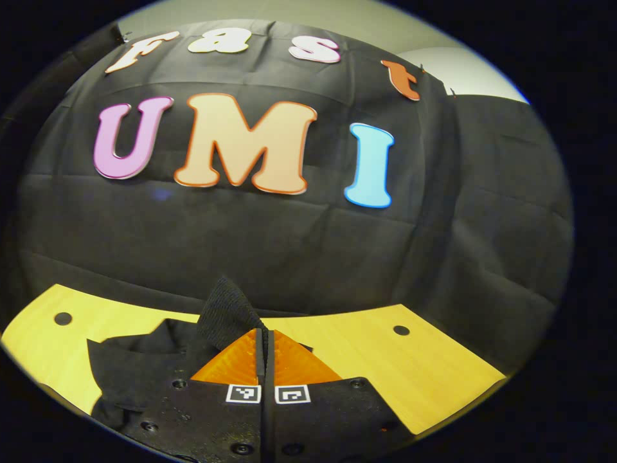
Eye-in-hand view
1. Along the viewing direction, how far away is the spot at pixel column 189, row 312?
489 millimetres.
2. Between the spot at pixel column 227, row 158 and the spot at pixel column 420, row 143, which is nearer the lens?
The spot at pixel column 227, row 158.
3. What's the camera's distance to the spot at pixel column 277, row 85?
439 millimetres.
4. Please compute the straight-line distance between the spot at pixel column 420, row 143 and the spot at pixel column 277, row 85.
525 millimetres.
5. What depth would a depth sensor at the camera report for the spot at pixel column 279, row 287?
539 millimetres.
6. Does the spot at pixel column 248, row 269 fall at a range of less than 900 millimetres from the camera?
Yes.
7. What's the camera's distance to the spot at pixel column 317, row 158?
511 millimetres.
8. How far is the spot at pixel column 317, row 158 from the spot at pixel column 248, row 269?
384 millimetres.
